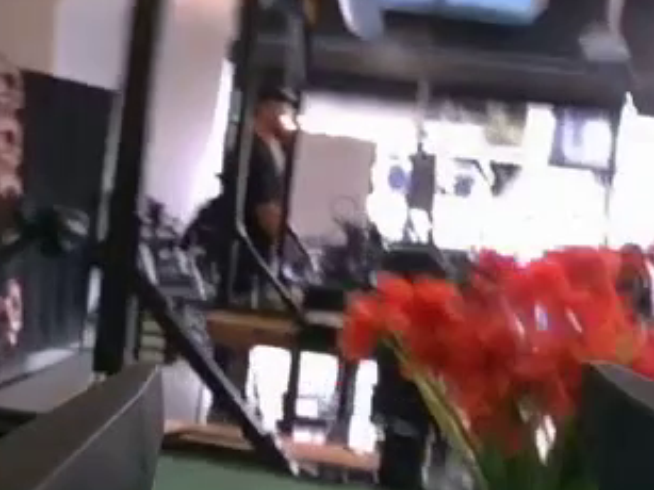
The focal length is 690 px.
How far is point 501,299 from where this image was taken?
0.326 meters

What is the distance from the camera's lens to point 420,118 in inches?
155.19

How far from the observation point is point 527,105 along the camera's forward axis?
3.843 meters

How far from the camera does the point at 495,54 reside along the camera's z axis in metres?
3.863

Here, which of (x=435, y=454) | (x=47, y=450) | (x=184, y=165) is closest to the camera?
(x=47, y=450)

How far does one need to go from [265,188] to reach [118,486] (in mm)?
2869

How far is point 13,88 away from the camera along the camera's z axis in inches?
131.35

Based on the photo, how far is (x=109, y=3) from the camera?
3803 millimetres

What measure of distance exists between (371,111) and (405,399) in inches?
132.10

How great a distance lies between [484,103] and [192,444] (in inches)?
132.11

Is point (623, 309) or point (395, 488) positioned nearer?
point (623, 309)

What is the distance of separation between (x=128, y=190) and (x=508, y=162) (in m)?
3.285

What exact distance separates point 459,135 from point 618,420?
3922 millimetres

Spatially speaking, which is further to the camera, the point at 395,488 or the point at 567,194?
the point at 567,194

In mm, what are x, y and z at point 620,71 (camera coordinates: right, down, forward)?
(1577, -928, 3756)

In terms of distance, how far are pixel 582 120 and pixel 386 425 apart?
3398 mm

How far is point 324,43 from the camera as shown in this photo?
13.172 feet

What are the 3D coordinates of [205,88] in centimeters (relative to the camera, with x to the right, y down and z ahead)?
(-61.6, -79.2, 355.8)

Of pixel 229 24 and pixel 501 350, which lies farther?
pixel 229 24

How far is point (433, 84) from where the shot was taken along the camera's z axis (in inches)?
154.48

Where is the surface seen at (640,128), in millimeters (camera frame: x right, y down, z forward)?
(1688, -623, 3760)

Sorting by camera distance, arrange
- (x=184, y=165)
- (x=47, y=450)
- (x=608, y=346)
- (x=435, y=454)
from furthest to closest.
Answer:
(x=184, y=165) → (x=435, y=454) → (x=608, y=346) → (x=47, y=450)

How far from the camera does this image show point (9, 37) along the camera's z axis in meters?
3.322
